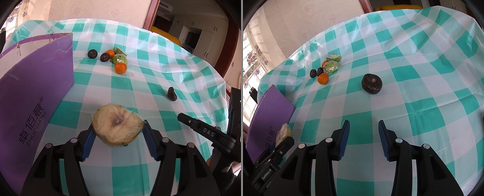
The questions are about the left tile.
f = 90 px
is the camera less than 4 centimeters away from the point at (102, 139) No.
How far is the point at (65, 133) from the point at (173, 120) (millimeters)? I'd say 231 millimeters.
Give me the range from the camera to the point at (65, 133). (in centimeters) It's roughly 12.4 centimeters from the lens.
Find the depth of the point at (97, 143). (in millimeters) It's roughly 129 millimeters from the lens.
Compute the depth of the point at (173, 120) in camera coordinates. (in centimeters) I'd estimate 19.7 centimeters.
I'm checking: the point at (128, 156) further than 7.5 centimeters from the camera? Yes.
